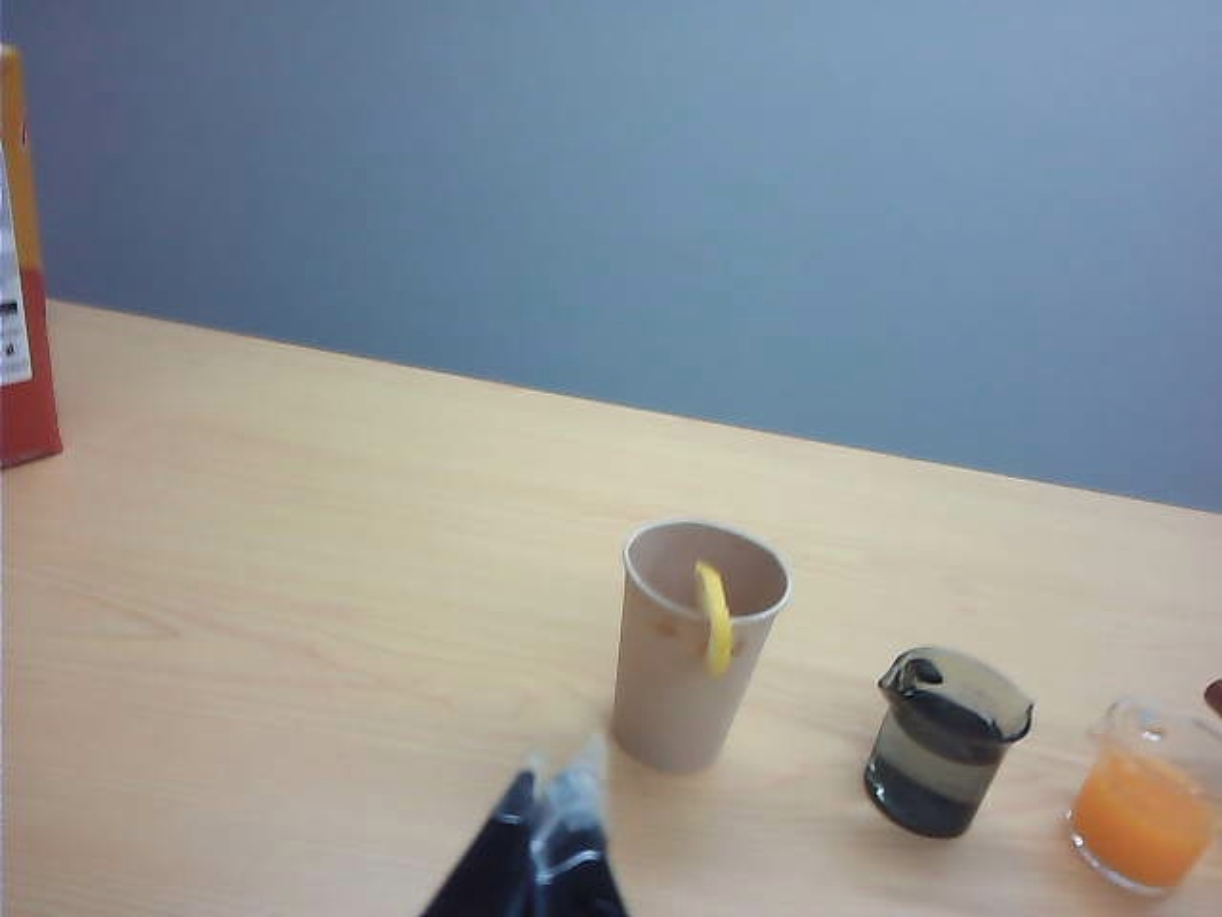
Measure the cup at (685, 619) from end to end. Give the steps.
Physical span ~ 11.0 cm
Edges: (626, 750), (727, 527)
Span in the image = sqrt((727 - 626)**2 + (750 - 527)**2) = 245 px
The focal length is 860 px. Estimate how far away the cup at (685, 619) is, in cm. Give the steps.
Depth = focal length * physical span / span in the image = 860 * 11.0 / 245 = 38.6 cm
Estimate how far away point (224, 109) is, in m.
0.680
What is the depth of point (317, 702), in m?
0.393
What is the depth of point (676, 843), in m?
0.357
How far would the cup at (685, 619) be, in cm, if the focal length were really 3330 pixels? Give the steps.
Depth = focal length * physical span / span in the image = 3330 * 11.0 / 245 = 149.5 cm
